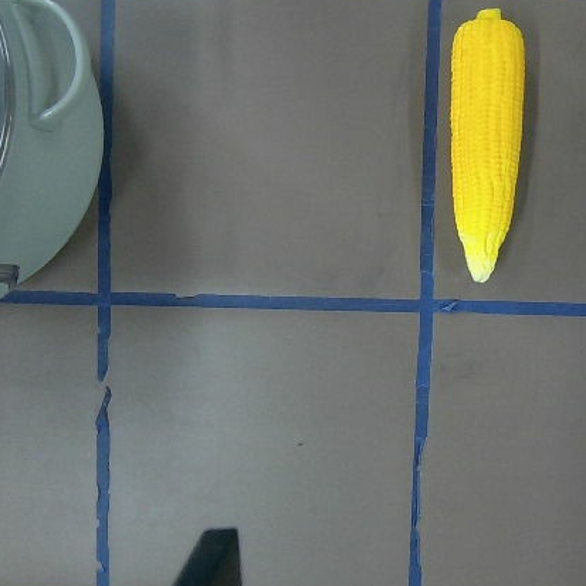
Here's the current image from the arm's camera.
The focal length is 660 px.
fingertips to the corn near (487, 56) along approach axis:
0.31 m
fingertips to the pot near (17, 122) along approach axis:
0.21 m
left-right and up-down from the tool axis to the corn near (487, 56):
Right by 0.05 m, then up by 0.19 m
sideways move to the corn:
Right by 0.05 m
